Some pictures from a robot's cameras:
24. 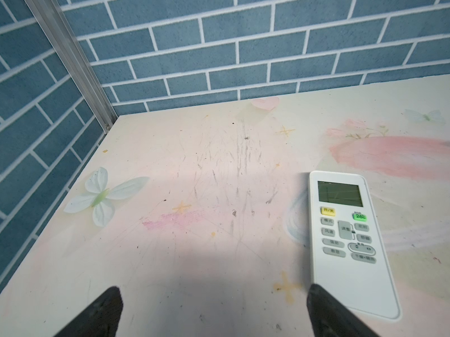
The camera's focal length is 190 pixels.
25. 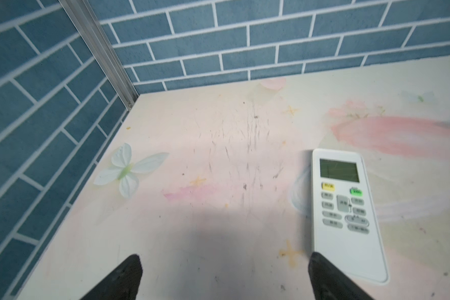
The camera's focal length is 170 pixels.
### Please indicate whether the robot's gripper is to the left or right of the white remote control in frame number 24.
left

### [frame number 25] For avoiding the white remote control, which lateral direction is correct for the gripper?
left

